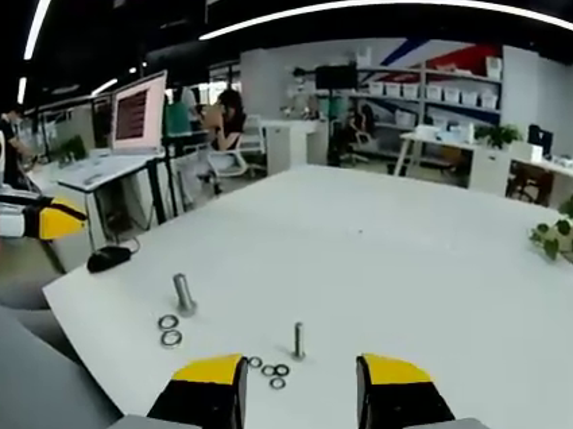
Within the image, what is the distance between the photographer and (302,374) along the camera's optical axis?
0.30 meters

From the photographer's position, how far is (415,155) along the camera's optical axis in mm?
4310

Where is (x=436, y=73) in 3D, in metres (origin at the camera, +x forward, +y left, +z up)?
(4.116, -2.633, 2.554)

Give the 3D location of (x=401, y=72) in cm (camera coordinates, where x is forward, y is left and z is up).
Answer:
(452.4, -210.5, 267.9)

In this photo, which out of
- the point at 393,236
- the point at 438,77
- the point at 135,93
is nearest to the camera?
the point at 393,236

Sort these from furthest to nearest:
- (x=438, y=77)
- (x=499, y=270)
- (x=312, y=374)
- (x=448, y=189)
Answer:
(x=438, y=77) > (x=448, y=189) > (x=499, y=270) > (x=312, y=374)

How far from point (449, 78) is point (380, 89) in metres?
1.34

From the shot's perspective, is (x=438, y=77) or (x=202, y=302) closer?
(x=202, y=302)

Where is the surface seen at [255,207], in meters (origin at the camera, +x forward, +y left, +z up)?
(0.832, 0.090, 0.022)

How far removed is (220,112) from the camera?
2347 mm

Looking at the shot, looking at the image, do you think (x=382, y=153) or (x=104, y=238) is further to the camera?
(x=382, y=153)

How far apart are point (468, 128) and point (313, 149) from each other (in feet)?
7.29

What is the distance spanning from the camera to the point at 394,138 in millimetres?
4862

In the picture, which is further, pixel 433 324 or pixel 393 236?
pixel 393 236

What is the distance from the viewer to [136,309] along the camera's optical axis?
1.344 feet

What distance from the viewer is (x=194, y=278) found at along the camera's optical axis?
19.54 inches

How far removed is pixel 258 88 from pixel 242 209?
6.22 m

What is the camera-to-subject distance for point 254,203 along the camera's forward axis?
0.87m

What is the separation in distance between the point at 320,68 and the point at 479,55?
2.98 m

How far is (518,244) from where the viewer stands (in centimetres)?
55.8

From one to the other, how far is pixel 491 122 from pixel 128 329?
17.300 feet

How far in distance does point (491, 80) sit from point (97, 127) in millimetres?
7332

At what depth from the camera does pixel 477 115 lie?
383.1 cm
